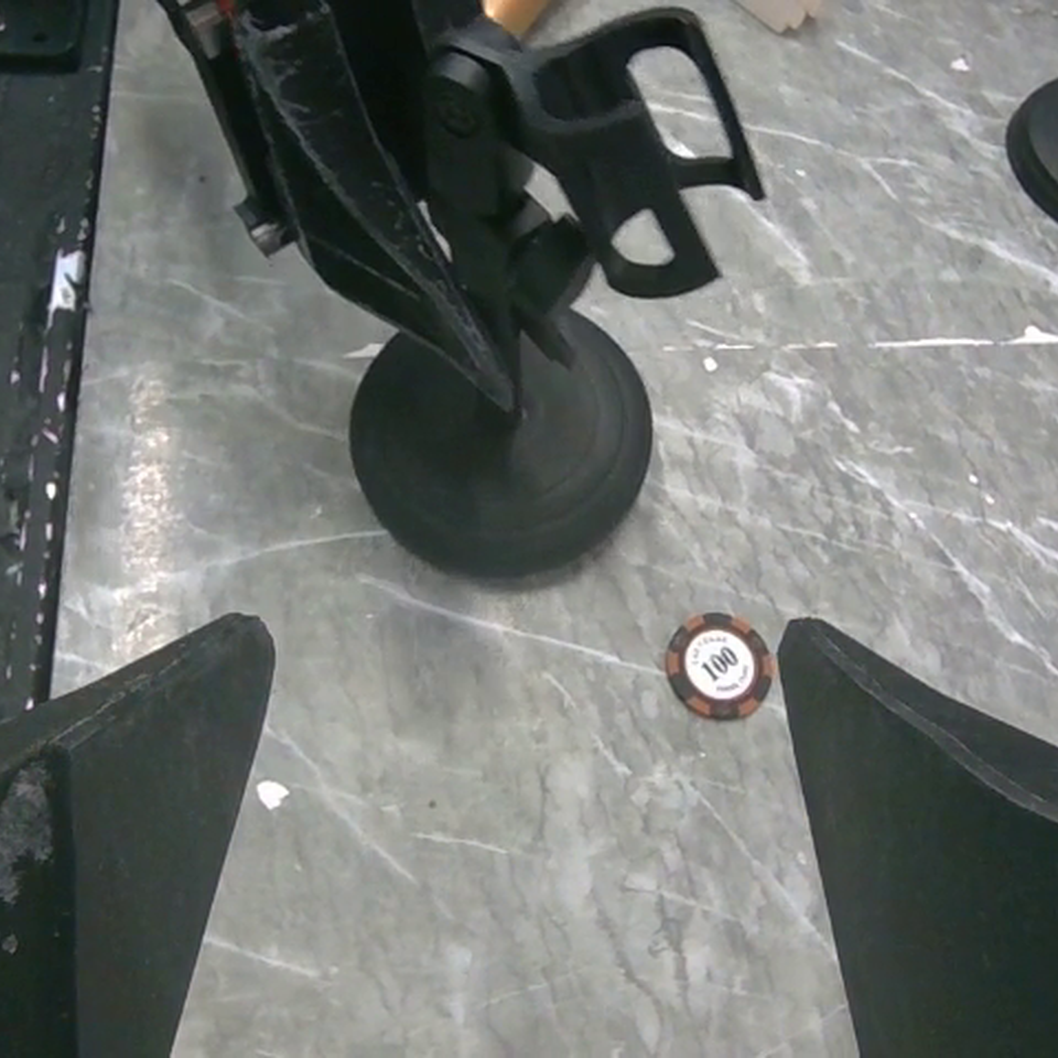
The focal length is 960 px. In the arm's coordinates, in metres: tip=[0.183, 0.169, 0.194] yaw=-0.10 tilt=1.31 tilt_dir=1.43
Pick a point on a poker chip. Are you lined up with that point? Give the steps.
Poker chip: pixel (721, 666)
Where the gripper would land if lowered straight down: (464, 820)
Offset right in the picture ≈ 0.092 m
Offset up in the picture ≈ 0.055 m
Picture right, in the arm's axes = (cos(yaw), sin(yaw)) = (cos(-0.10), sin(-0.10)) = (0.995, -0.100)
Picture up, in the arm's axes = (-sin(yaw), cos(yaw)) = (0.100, 0.995)
Move = offset right × picture right + offset up × picture up = 0.092 × (0.995, -0.100) + 0.055 × (0.100, 0.995) = (0.097, 0.046) m
New position = tip + move = (0.183, 0.169) + (0.097, 0.046) = (0.280, 0.215) m
Distance to move = √(0.097² + 0.046²) = 0.107 m
Lined up (within 0.02 m)? 0.107 ≥ 0.02, so no
